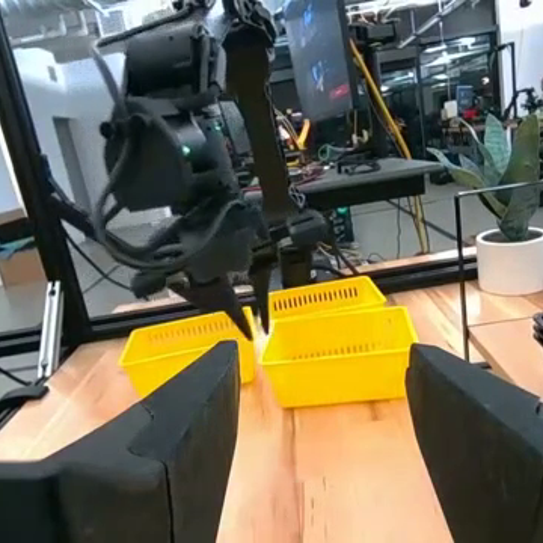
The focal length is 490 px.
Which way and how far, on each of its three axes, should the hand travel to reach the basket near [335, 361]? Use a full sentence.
In the end effector's own frame, reaching the basket near [335, 361] takes a move of 0.035 m to the right, 0.181 m down and 0.303 m forward.
